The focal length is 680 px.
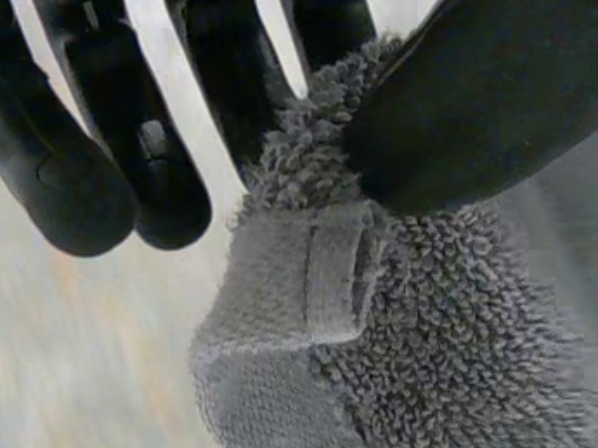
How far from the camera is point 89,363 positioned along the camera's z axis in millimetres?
595

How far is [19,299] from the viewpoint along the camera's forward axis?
614 millimetres

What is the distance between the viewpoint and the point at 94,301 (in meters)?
0.614

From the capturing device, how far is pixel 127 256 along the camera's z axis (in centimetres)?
62.8

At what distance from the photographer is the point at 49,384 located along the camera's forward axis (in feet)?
1.929

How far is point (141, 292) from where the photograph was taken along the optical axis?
61.7 centimetres

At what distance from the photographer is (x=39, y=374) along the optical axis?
591 mm
